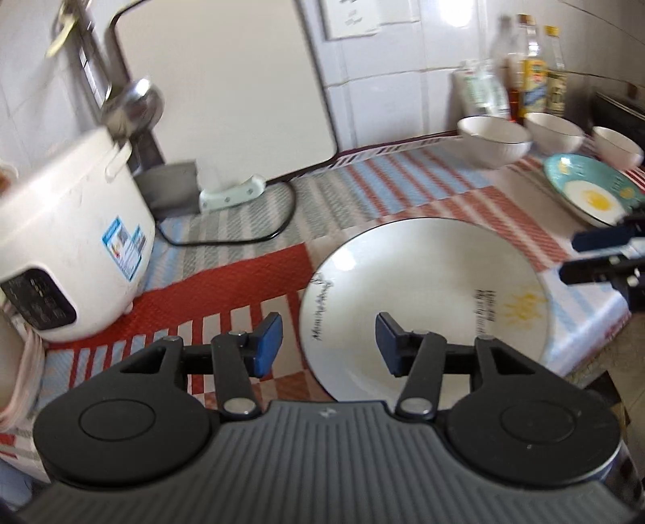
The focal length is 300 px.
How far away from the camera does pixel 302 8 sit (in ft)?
1.090

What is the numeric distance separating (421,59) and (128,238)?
545 mm

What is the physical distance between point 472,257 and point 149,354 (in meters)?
0.263

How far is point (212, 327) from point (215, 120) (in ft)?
0.978

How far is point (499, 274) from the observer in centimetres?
23.1

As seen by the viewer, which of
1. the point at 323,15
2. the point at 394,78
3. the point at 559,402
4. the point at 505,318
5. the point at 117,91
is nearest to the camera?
the point at 559,402

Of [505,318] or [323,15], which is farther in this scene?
[323,15]

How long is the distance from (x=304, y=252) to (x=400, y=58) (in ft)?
1.247

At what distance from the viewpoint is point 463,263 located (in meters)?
0.260

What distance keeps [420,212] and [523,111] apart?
1.319ft

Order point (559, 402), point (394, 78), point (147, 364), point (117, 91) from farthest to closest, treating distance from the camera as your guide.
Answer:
point (394, 78) > point (117, 91) > point (147, 364) > point (559, 402)

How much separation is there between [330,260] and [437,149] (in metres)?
0.333

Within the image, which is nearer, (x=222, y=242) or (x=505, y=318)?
(x=505, y=318)

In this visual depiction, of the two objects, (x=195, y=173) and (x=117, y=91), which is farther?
(x=195, y=173)

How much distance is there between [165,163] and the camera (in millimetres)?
413

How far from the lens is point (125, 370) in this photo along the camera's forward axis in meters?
0.069

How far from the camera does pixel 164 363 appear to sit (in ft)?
0.246

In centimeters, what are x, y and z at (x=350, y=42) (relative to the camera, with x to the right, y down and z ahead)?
(4.2, -33.4, 40.4)

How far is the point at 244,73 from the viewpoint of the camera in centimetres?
37.0

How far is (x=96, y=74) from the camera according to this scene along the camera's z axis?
0.302m

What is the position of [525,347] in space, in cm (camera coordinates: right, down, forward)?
(14.4, 7.1, 17.3)

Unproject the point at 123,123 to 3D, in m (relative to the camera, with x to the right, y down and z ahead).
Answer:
(-0.283, -0.175, 0.325)

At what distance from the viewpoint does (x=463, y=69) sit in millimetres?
463
